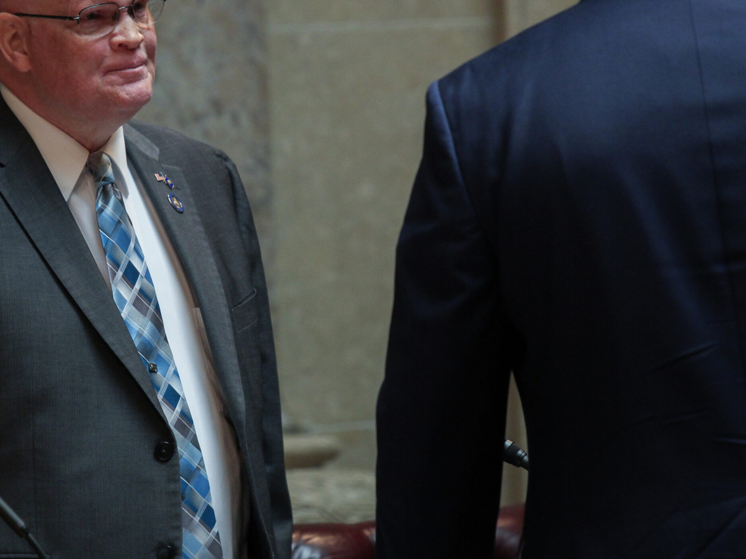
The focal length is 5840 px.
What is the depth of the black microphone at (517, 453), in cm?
675.4
